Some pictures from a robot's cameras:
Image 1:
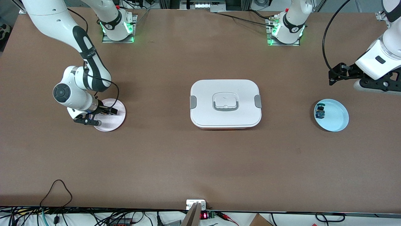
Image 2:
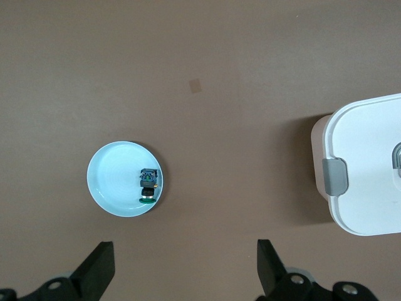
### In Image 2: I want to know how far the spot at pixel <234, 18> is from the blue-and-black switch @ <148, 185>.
42.0 centimetres

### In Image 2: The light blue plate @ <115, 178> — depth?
59.3 centimetres

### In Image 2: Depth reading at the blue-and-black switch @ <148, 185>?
56.3 centimetres

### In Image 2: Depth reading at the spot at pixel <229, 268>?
61.1 centimetres

